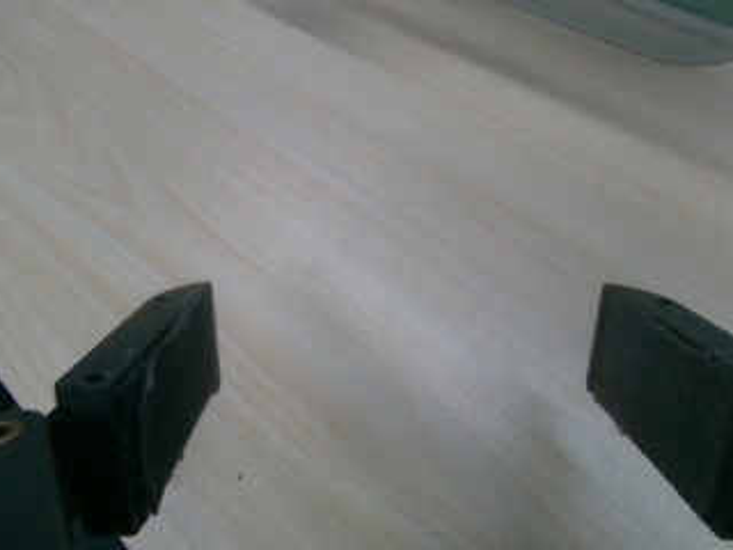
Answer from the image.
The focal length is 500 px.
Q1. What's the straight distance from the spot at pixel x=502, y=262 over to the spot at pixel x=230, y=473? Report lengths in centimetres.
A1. That's roughly 9.3 centimetres.

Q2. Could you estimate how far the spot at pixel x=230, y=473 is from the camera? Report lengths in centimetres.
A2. Estimated at 12.2 centimetres.

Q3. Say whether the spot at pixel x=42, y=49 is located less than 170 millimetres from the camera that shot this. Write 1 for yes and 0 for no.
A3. 0

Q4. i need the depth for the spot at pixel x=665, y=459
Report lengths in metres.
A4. Estimated at 0.080 metres.

